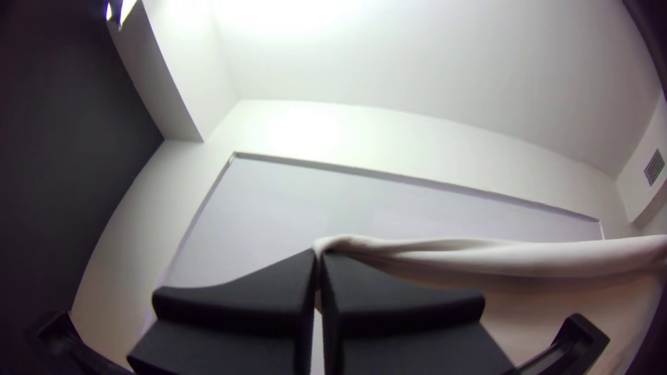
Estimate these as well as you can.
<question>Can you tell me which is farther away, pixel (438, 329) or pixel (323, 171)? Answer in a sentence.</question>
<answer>Pixel (323, 171) is farther.</answer>
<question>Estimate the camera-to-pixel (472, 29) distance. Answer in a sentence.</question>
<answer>It's about 0.60 metres away.</answer>
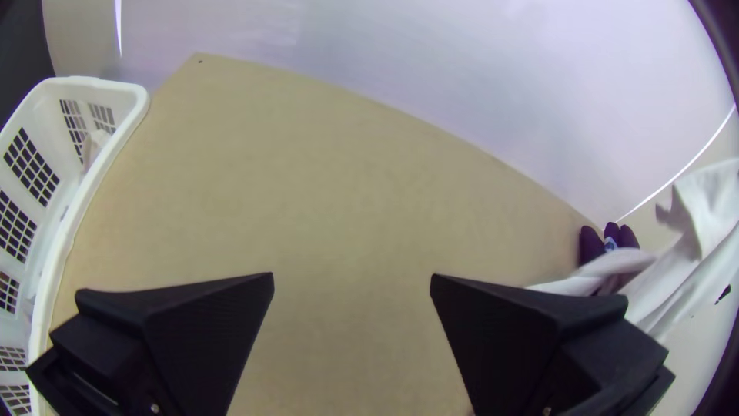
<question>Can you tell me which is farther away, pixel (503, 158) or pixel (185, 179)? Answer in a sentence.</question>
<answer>Pixel (503, 158) is farther.</answer>
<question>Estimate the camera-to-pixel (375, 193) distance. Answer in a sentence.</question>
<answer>It's about 0.31 metres away.</answer>
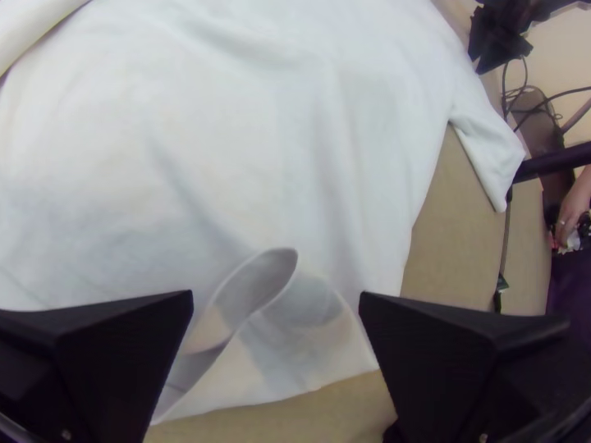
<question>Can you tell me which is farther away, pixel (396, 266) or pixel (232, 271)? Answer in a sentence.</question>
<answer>Pixel (396, 266) is farther.</answer>
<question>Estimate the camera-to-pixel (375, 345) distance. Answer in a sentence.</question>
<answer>It's about 0.09 metres away.</answer>
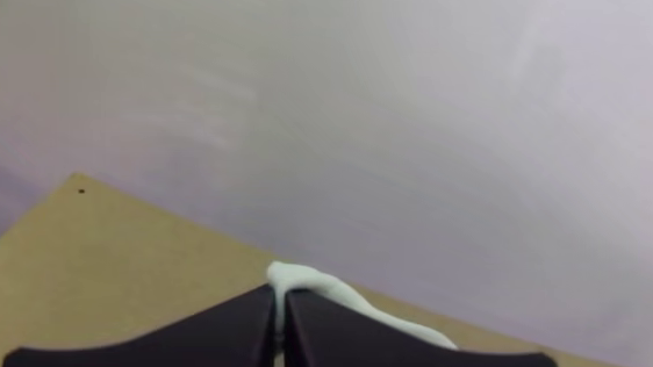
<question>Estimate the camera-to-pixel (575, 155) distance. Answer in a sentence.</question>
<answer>It's about 0.45 metres away.</answer>
